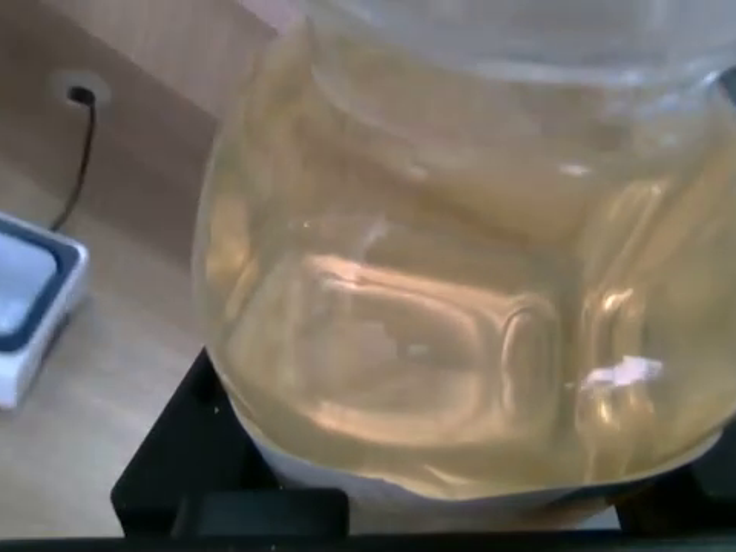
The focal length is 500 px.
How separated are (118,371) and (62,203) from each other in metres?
0.173

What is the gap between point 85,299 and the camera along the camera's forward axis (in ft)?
1.434

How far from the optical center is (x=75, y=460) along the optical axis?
1.226 ft

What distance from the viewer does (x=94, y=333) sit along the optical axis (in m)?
0.428

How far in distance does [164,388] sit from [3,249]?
6.48 inches

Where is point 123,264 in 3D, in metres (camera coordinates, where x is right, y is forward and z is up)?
(-0.228, 0.471, 0.011)

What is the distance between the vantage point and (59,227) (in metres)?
0.454

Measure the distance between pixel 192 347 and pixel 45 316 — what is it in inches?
4.95

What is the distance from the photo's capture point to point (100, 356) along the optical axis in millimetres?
420

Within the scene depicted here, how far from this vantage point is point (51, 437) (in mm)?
374

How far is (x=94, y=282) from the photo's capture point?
44.9 centimetres

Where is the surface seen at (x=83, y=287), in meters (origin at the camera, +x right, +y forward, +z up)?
(-0.245, 0.436, -0.010)

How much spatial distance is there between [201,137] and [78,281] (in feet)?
0.812

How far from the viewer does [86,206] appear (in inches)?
18.86

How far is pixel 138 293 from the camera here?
46.5 centimetres

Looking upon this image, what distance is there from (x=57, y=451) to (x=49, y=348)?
0.084 meters

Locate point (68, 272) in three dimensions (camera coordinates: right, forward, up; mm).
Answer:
(-240, 404, 3)
